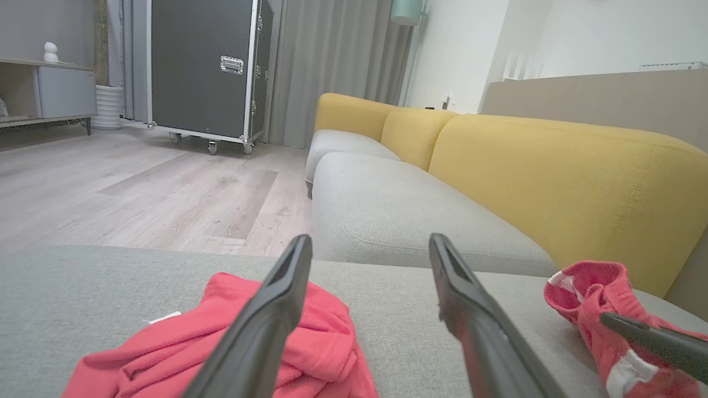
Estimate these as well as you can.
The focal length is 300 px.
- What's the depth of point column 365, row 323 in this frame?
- 0.29 m
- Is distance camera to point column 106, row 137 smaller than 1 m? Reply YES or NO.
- NO
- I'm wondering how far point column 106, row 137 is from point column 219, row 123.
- 0.86 m
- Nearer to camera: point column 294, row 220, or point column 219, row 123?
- Point column 294, row 220
